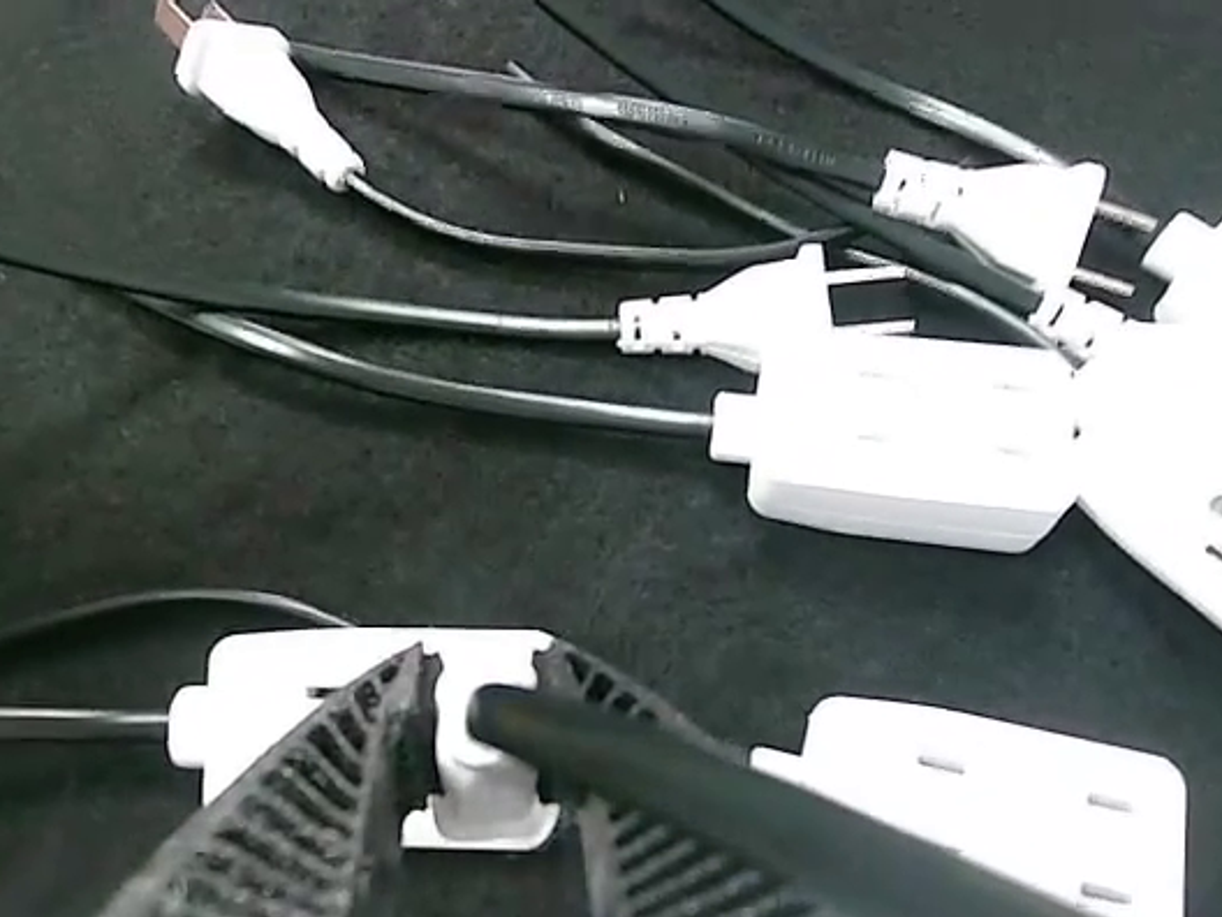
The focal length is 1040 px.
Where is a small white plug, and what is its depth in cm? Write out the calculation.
Location: (764, 306)
Opposite edges: (635, 354), (902, 269)
Apparent size = √((902 - 635)² + (354 - 269)²) = 280 px
True size ≈ 5.2 cm
Depth = focal length × true size / apparent size = 1040 × 5.2 / 280 = 19.3 cm
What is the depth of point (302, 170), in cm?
20.5
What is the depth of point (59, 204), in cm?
19.9
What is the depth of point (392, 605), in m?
0.169
